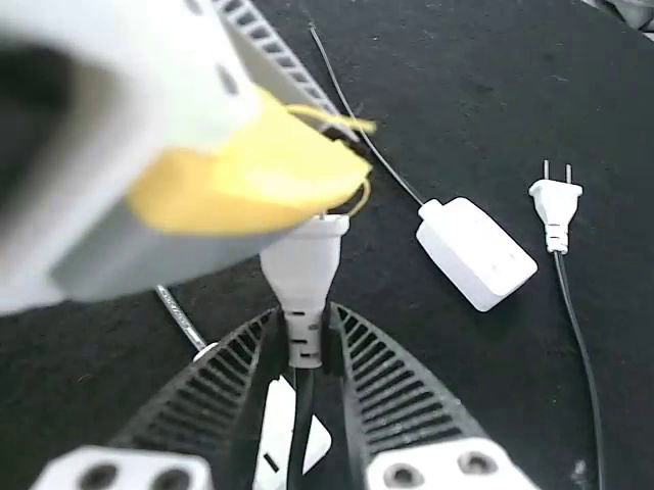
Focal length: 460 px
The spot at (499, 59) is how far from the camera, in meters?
0.334

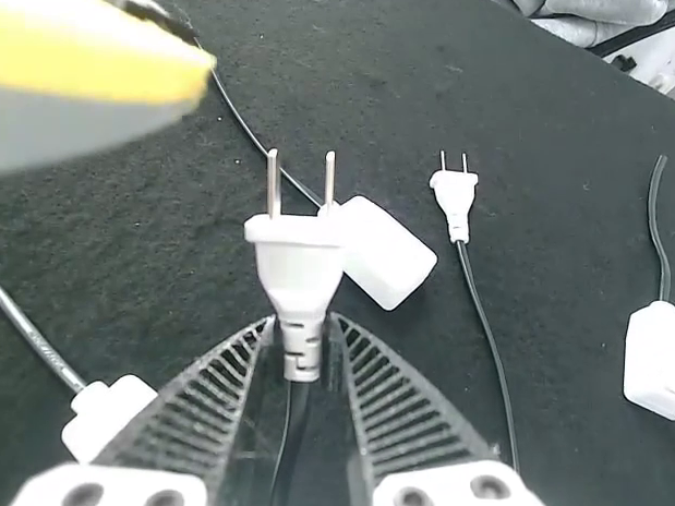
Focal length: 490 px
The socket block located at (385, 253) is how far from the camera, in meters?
0.213

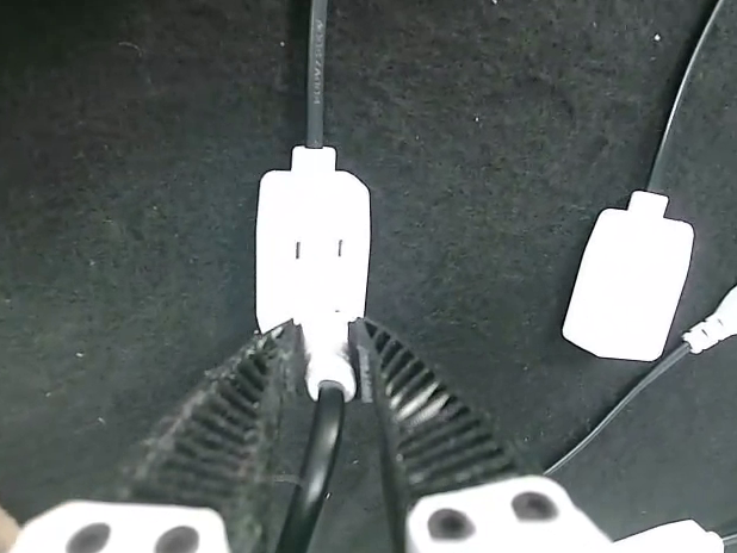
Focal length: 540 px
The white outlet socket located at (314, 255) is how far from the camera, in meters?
0.150

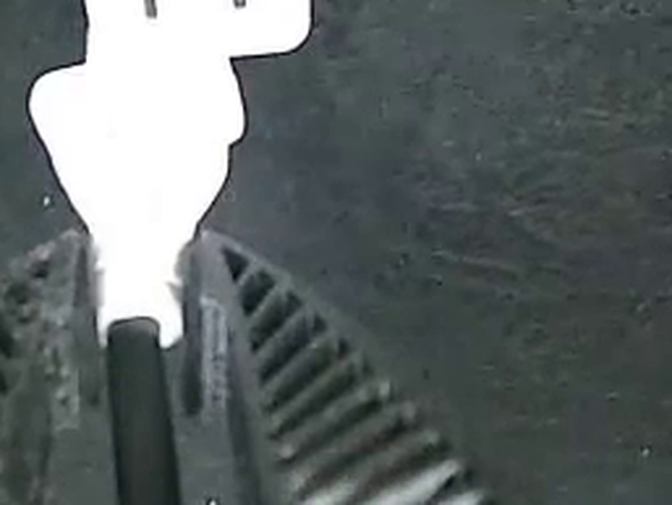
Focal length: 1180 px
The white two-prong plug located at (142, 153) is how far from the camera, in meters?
0.136

